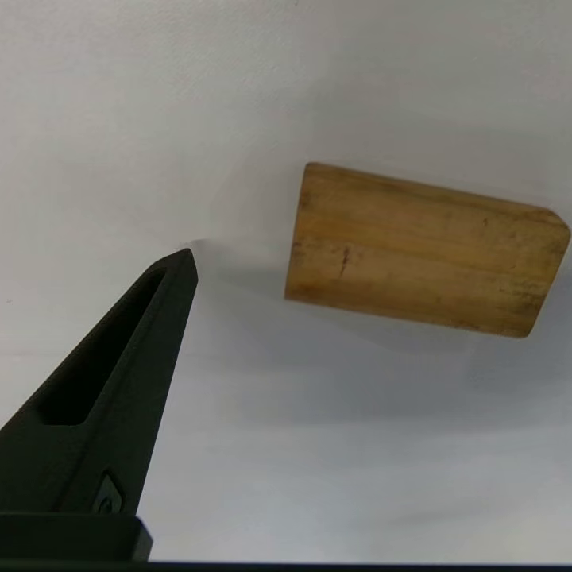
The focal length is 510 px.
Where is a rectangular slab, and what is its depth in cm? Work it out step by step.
Position in the image: (427, 251)
Edges: (294, 229), (553, 281)
Span in pixels = √((553 - 294)² + (281 - 229)²) = 264 px
Real span ≈ 6.5 cm
Distance = focal length × real span / span in pixels = 510 × 6.5 / 264 = 12.6 cm
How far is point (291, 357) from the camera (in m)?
0.159
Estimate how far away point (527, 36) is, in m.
0.123
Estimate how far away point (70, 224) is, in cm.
13.7
